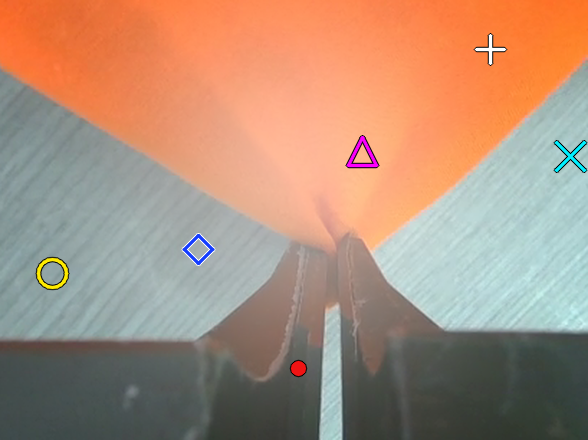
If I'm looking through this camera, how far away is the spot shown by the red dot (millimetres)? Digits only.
68
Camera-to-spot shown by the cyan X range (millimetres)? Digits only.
153
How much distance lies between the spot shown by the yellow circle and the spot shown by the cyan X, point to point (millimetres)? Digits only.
142
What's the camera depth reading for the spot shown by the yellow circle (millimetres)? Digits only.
149
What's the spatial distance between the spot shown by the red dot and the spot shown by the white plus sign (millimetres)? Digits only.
101
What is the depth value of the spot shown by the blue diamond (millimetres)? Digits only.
151
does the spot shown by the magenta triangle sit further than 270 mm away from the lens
No.
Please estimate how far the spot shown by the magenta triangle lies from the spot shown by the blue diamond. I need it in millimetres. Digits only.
50
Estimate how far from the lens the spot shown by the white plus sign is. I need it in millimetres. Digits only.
134
